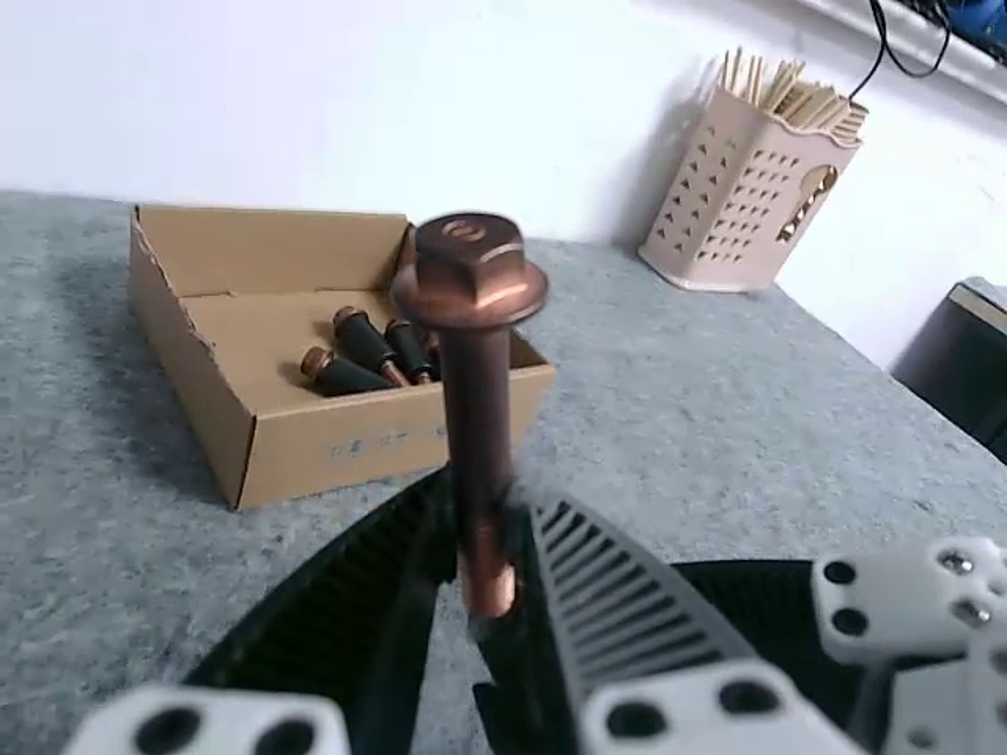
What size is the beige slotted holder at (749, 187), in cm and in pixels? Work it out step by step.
Real span ≈ 15.2 cm
Edges: (706, 290), (783, 125)
Span in the image = sqrt((783 - 706)^2 + (290 - 125)^2) = 182 px
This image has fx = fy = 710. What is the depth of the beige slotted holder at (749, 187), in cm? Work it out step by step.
Depth = focal length * real span / span in the image = 710 * 15.2 / 182 = 59.3 cm
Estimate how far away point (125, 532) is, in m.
0.251
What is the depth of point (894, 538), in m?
0.420
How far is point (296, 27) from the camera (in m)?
0.425
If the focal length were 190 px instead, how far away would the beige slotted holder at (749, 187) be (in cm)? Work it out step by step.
Depth = focal length * real span / span in the image = 190 * 15.2 / 182 = 15.9 cm
